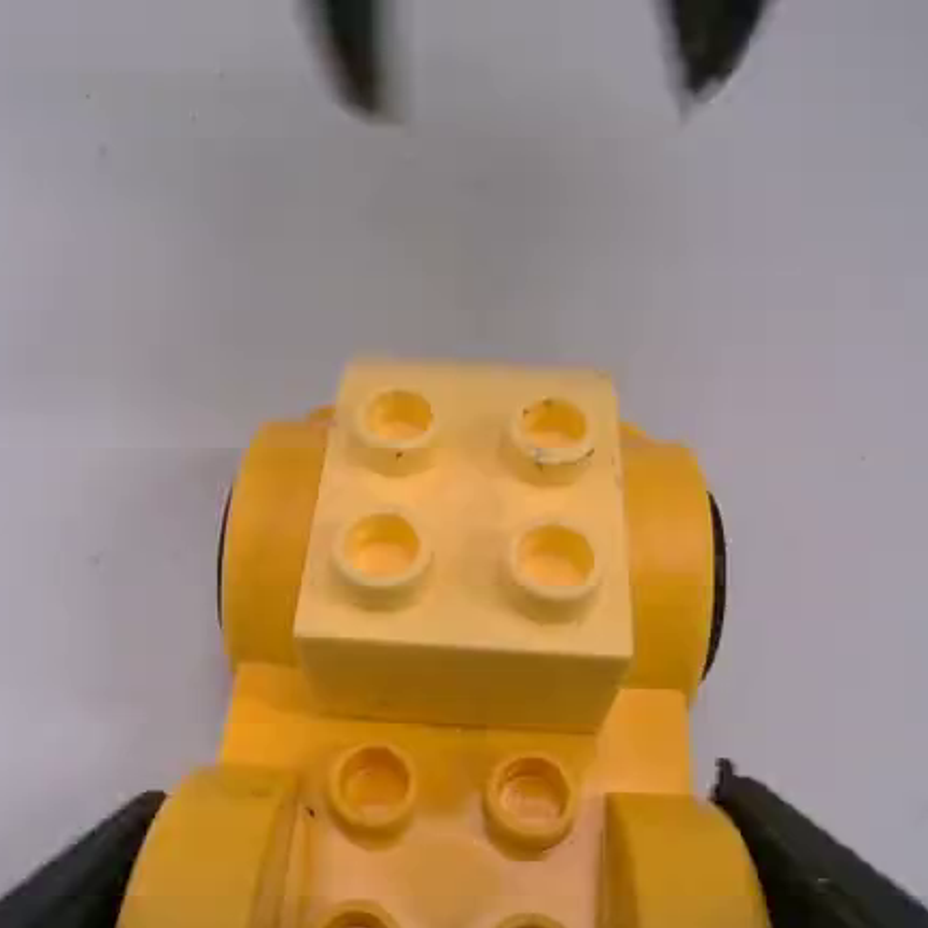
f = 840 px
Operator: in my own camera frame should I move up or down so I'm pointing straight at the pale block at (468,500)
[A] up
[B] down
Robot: A
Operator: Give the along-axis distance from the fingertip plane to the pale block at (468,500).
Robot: 0.009 m
